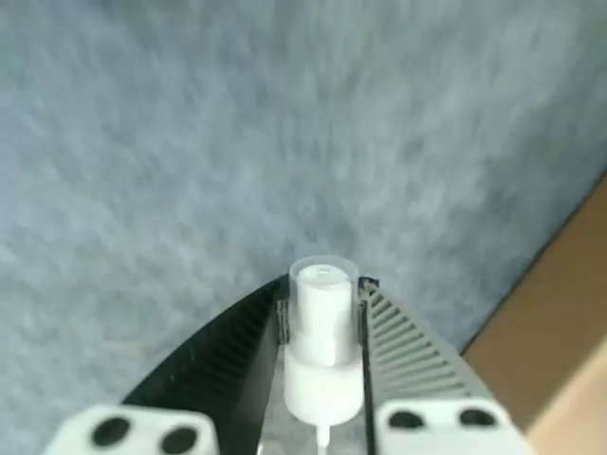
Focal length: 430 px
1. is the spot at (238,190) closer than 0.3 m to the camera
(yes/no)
Yes
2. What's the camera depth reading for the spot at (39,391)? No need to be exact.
Roughly 0.14 m
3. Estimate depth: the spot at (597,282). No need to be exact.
Roughly 0.11 m
